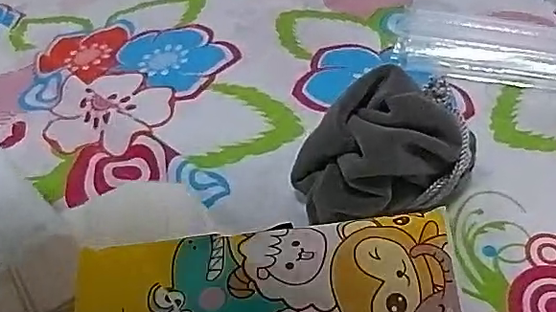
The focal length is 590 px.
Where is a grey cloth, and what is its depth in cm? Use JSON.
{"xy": [392, 144], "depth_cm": 16.6}
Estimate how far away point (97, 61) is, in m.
0.305
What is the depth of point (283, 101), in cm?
25.9
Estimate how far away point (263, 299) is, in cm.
10.0
